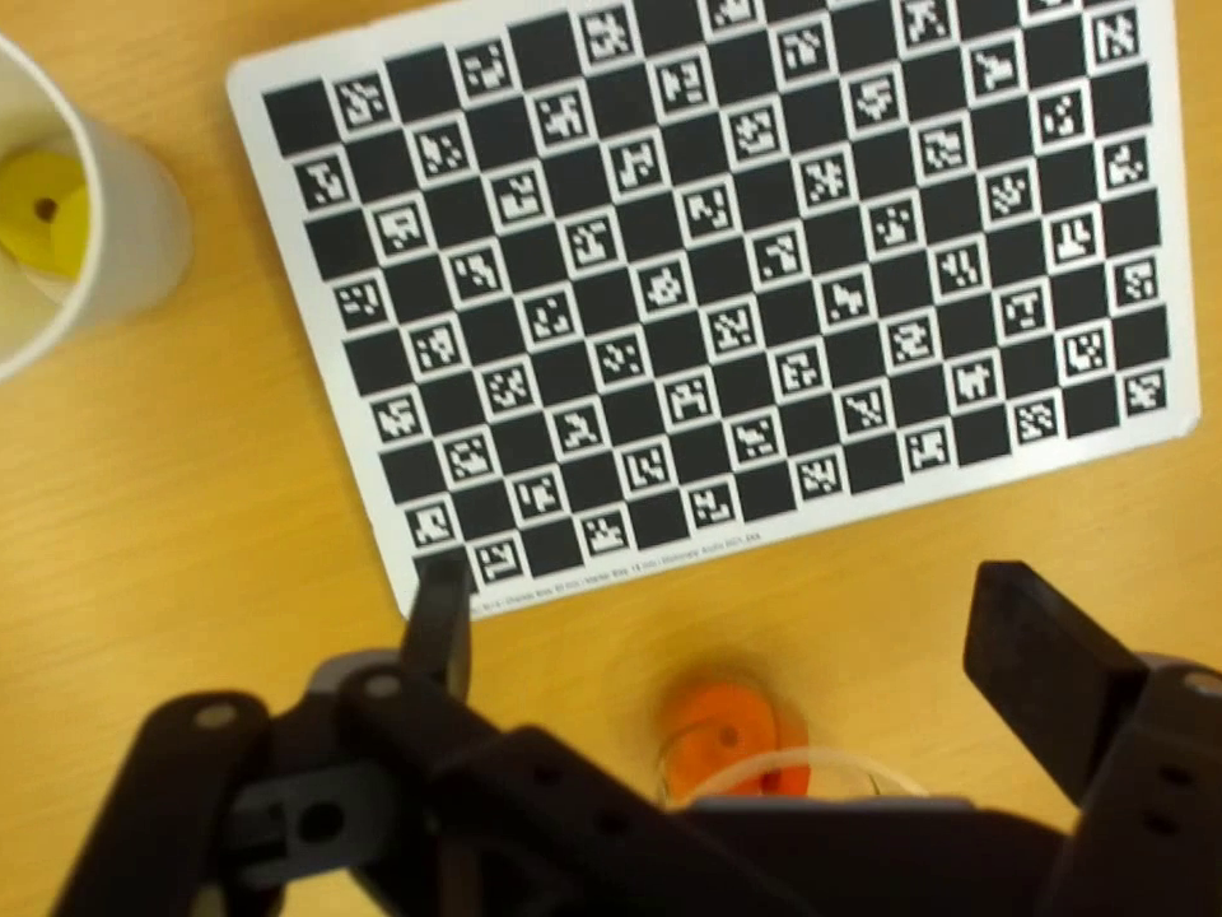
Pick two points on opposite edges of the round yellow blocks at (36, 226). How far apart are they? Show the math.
Actual size ~ 3.7 cm
Edges: (36, 150), (36, 270)
Apparent size = 270 - 150 = 120 px
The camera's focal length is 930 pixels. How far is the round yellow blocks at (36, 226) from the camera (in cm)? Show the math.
Distance = focal length * actual size / apparent size = 930 * 3.7 / 120 = 28.7 cm
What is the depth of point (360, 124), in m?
0.297
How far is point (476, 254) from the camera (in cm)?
31.0
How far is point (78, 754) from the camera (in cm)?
35.9
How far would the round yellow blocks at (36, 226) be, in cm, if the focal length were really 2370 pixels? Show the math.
Distance = focal length * actual size / apparent size = 2370 * 3.7 / 120 = 73.1 cm
